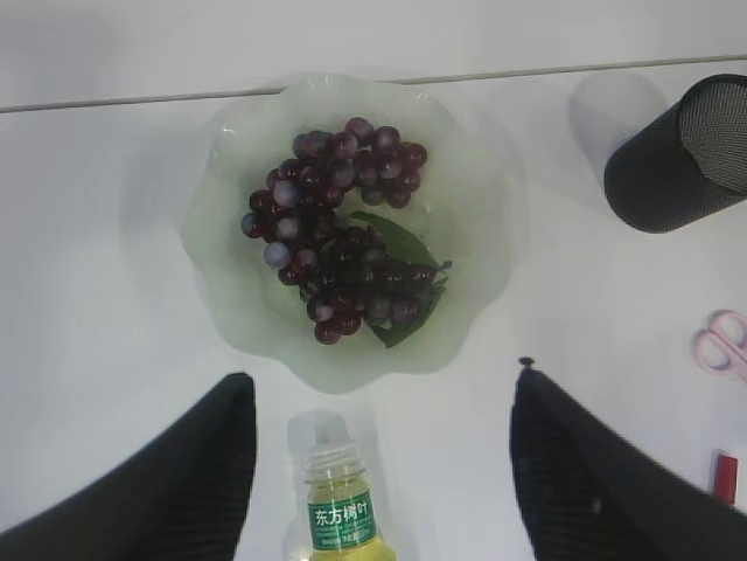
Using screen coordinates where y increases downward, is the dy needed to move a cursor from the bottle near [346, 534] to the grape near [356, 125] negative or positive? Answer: negative
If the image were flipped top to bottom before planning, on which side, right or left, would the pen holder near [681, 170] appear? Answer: right
